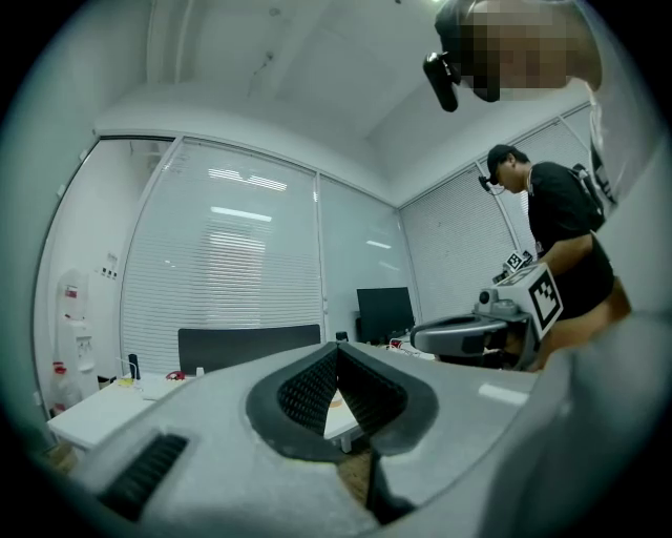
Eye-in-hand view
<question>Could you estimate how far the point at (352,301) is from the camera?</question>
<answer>Roughly 125.9 cm from the viewpoint.</answer>
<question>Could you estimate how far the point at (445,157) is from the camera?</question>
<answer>Roughly 150.2 cm from the viewpoint.</answer>
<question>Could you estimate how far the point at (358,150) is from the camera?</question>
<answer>Roughly 206.8 cm from the viewpoint.</answer>
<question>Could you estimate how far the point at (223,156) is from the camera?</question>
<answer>Roughly 95.2 cm from the viewpoint.</answer>
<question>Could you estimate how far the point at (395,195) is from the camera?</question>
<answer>Roughly 213.8 cm from the viewpoint.</answer>
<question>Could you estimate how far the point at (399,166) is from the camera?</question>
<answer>Roughly 207.5 cm from the viewpoint.</answer>
